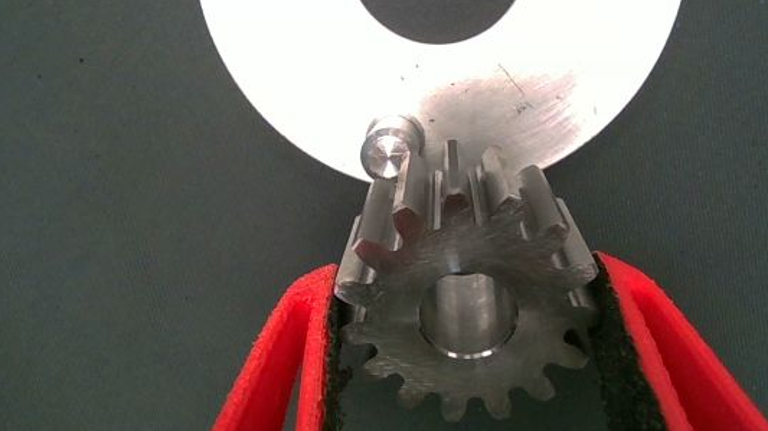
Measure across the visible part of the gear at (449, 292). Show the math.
Actual size: about 3.8 cm
Edge pixels: (356, 343), (574, 225)
Size in the image = sqrt((574 - 356)^2 + (343 - 225)^2) = 248 px
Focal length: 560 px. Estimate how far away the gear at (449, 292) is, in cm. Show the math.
Distance from the camera = focal length * actual size / size in the image = 560 * 3.8 / 248 = 8.6 cm
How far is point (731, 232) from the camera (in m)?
0.173
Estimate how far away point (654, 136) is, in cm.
16.7
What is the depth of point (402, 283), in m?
0.083
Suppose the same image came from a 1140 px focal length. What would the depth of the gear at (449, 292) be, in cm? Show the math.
Distance from the camera = focal length * actual size / size in the image = 1140 * 3.8 / 248 = 17.5 cm
